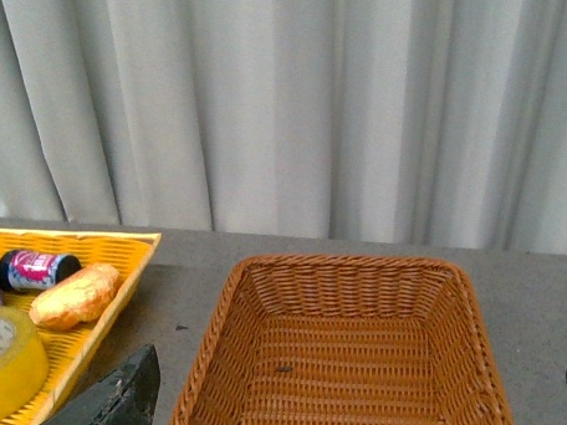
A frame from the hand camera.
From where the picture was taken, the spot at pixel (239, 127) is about 66.2 centimeters away.
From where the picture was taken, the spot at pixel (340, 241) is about 70.9 centimeters away.
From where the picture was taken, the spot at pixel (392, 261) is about 51.6 centimeters away.
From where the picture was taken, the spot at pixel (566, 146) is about 60.9 centimeters away.
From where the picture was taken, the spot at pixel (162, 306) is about 57.6 centimeters away.
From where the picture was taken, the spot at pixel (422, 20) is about 57.4 centimeters away.
